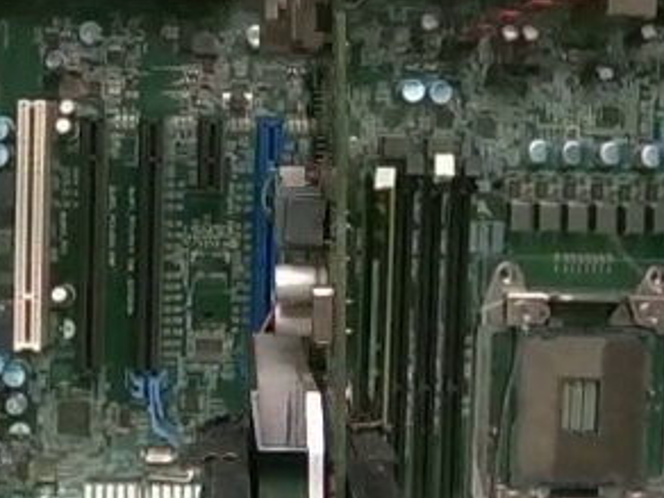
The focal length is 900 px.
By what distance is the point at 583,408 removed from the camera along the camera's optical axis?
0.338 m

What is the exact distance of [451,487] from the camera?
329 mm

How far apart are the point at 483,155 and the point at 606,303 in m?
0.069

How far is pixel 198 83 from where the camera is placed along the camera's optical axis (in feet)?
1.010

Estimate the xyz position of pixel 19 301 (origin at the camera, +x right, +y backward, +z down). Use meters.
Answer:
(-0.104, -0.292, 0.018)

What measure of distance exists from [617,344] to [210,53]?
0.584 feet

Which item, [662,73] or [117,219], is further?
[662,73]

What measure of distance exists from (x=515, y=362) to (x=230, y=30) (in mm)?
155

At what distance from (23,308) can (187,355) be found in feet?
0.195

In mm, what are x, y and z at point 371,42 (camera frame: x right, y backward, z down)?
(14, -315, -73)

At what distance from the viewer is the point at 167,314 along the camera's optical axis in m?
0.313

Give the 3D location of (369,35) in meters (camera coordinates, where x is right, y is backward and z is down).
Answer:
(0.013, -0.315, -0.076)

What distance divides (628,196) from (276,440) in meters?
0.229

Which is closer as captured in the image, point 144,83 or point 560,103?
point 144,83

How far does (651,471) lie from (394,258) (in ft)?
0.407

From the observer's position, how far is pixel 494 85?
32.2 cm

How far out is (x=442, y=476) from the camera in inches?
12.97

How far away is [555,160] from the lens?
0.327 meters

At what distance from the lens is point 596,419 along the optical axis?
338 mm

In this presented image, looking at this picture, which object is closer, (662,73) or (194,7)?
(194,7)

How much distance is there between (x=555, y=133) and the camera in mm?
327
